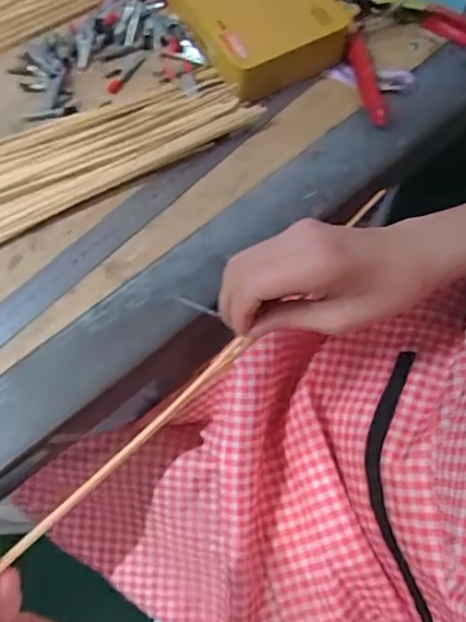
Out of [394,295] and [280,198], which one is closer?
[394,295]

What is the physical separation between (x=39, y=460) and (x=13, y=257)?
0.494ft

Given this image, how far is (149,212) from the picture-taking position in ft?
1.447

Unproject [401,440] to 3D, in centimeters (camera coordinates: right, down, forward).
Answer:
(11.4, 8.7, 38.9)

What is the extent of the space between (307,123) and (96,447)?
320 mm

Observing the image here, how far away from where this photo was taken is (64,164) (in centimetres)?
44.1

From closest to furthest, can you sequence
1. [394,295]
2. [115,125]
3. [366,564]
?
[394,295] < [366,564] < [115,125]

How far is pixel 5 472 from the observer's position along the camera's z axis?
0.370 meters

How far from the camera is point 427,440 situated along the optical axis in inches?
14.60

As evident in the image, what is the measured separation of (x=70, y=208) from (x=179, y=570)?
31.7 centimetres

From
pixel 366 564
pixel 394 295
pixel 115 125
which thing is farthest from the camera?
pixel 115 125

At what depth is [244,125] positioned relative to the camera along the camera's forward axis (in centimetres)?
45.4

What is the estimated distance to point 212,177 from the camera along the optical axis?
44.6 centimetres

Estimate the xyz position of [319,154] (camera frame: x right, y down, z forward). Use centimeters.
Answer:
(6.9, -12.5, 45.2)

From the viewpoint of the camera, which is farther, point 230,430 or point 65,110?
point 65,110

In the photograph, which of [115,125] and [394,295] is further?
[115,125]

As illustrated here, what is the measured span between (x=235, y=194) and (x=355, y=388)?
0.177 meters

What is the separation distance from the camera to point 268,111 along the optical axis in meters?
0.459

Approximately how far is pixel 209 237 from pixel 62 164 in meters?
0.131

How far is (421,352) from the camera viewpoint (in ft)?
1.388

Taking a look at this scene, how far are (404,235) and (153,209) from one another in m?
0.193

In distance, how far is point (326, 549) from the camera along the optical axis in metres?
0.417

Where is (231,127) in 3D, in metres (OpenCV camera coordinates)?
(-0.001, -0.145, 0.448)
